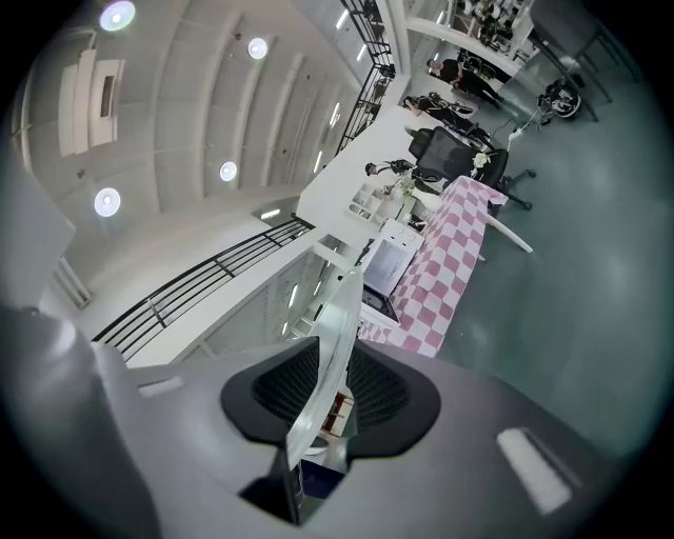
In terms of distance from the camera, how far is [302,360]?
8.7 centimetres

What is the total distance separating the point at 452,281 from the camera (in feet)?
2.28

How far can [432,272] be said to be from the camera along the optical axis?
72.2 cm

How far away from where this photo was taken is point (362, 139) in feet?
9.53

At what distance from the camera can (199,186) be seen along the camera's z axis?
8.393 ft

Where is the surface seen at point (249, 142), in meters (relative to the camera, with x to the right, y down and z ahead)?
(-1.927, -2.759, 2.764)

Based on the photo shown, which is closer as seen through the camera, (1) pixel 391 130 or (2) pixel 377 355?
(2) pixel 377 355

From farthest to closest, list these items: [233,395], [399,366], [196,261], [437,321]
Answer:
[196,261]
[437,321]
[399,366]
[233,395]

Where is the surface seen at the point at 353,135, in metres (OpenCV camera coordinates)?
(0.499, -3.681, 3.722)

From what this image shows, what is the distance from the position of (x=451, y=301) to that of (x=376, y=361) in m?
0.83

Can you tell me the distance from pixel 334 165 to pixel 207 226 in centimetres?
297.3

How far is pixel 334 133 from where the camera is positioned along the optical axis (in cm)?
397.4

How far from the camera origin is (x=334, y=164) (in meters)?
3.25

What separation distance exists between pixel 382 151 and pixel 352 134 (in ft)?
5.36

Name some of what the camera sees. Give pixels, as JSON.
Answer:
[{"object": "plate", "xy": [334, 330]}]

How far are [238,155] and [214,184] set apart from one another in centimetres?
84.9

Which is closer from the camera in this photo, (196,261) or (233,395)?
(233,395)

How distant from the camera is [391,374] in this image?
6.5 centimetres
